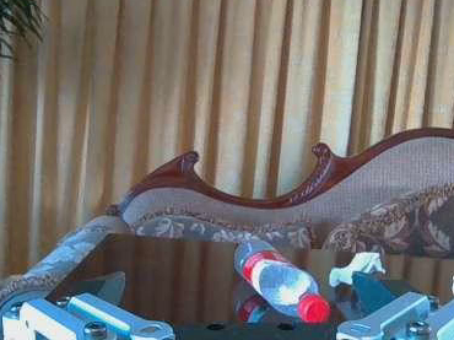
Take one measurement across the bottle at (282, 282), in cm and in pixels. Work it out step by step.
Physical size ≈ 5.4 cm
Edge pixels: (269, 300), (295, 266)
Size in the image = √((295 - 269)² + (300 - 266)²) = 43 px
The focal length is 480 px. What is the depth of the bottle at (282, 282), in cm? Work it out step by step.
Distance = focal length · physical size / size in the image = 480 · 5.4 / 43 = 60.3 cm
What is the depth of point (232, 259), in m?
0.814
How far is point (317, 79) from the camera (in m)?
2.585
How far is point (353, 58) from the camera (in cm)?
252.6
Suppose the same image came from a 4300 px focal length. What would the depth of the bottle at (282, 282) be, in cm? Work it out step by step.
Distance = focal length · physical size / size in the image = 4300 · 5.4 / 43 = 540.0 cm
